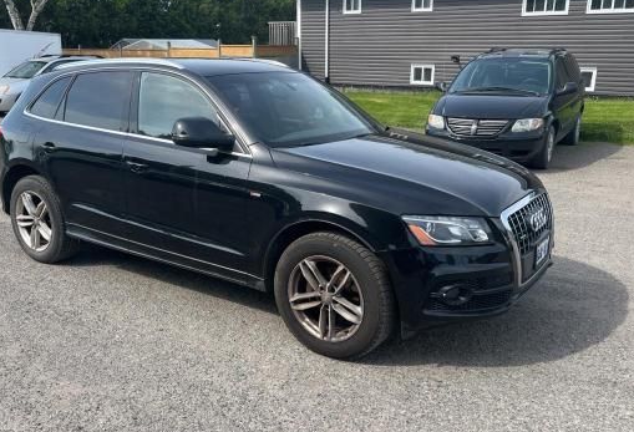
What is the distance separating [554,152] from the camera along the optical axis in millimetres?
10989

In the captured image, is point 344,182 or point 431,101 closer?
point 344,182

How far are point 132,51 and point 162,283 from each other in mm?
24070

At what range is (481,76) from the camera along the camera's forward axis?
34.1 feet

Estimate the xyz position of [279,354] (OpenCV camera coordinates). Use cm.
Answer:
(-23, 84, 383)

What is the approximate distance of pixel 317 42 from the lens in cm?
2442

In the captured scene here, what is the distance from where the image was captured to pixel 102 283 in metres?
4.98

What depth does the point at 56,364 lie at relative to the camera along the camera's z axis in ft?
12.0

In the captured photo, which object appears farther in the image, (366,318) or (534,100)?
(534,100)

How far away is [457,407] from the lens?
3261 mm

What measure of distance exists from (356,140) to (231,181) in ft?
3.34

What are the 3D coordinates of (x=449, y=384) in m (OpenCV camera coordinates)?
(0.73, 0.93, 3.50)

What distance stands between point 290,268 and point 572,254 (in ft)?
10.0

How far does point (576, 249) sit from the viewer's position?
5.79 m

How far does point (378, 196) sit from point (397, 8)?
2023 centimetres

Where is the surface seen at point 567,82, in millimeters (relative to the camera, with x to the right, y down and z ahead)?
(4195, -2235, 10603)

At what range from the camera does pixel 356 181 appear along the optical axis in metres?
3.68

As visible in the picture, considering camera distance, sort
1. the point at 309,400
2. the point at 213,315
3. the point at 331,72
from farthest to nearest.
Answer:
the point at 331,72 → the point at 213,315 → the point at 309,400

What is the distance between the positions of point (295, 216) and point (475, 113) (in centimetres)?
602

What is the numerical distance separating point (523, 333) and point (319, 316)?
1.37 metres

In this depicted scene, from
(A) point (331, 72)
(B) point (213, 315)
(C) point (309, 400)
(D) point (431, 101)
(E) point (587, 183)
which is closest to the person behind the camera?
(C) point (309, 400)

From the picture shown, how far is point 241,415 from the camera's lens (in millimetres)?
3184

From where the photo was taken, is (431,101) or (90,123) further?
(431,101)
